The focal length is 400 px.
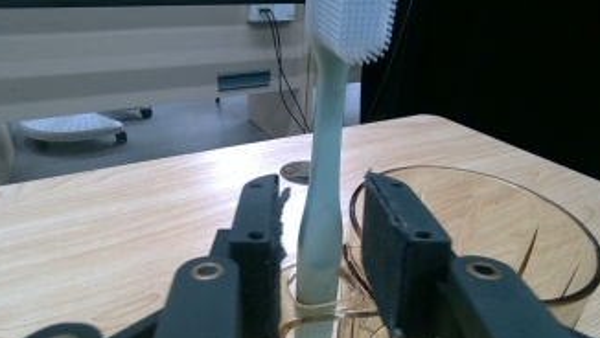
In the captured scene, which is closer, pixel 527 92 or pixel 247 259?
pixel 247 259

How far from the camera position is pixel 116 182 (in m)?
0.347

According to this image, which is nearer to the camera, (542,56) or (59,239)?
(59,239)

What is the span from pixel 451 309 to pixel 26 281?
25.5 cm

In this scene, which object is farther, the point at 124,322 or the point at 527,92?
the point at 527,92

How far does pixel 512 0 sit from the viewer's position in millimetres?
1263

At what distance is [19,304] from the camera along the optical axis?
0.215 metres

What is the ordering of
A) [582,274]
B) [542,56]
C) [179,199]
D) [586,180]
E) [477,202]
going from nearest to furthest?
[582,274] → [477,202] → [179,199] → [586,180] → [542,56]

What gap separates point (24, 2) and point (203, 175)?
2.608 feet

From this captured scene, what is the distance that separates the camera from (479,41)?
1386mm

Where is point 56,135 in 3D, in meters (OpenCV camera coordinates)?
(-1.068, -0.149, 1.689)

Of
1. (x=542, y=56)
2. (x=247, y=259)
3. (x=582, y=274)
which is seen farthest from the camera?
(x=542, y=56)

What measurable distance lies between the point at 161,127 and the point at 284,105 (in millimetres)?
692

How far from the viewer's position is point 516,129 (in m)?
1.319

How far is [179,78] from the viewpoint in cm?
141.9

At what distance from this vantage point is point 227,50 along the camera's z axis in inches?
57.71

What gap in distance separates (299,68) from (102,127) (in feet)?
3.043

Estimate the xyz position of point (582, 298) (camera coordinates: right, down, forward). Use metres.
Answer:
(0.060, 0.028, 0.087)

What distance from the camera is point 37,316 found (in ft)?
0.682

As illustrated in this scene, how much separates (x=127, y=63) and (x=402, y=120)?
1.086 m

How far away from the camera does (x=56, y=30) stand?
1.165 m

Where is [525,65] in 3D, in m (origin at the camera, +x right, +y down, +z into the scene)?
(0.687, -0.317, 1.260)

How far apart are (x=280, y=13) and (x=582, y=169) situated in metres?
1.099
